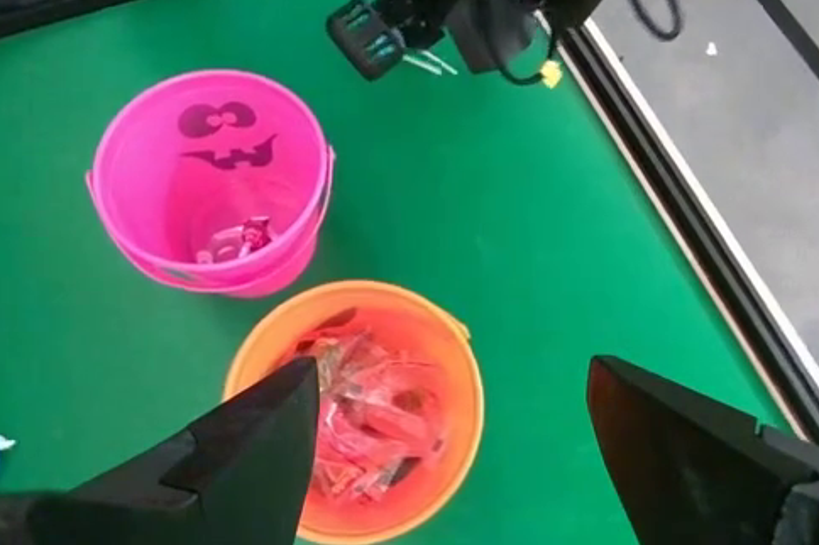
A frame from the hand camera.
Question: Forward distance along the gripper's pointing direction, fingertips to the orange bucket located at (x=425, y=332), in cm? No need to be exact.
Answer: roughly 22 cm

Question: Where is the pink bucket located at (x=210, y=175) left-right relative to the gripper fingers, and how far, in cm? No need to be exact.
Answer: left by 17 cm

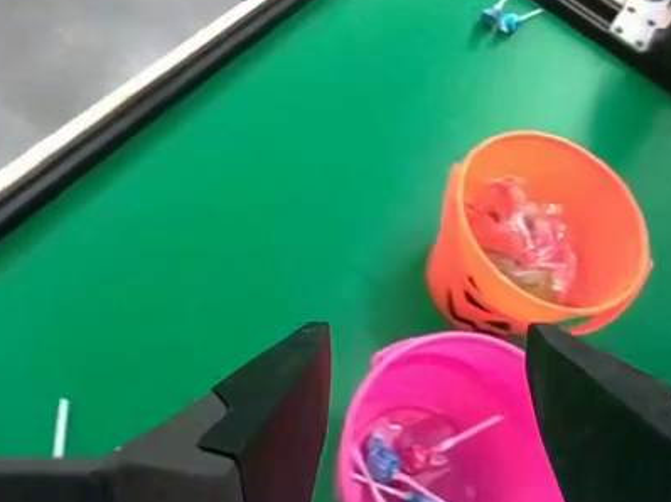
Question: Forward distance along the gripper's pointing direction, fingertips to the pink bucket located at (x=447, y=376), in cm? No need to be exact.
Answer: roughly 22 cm

Question: Where is the white lollipop stick located at (x=493, y=420) left-right relative to the gripper fingers, and how far, in cm? No need to be exact.
Answer: right by 6 cm

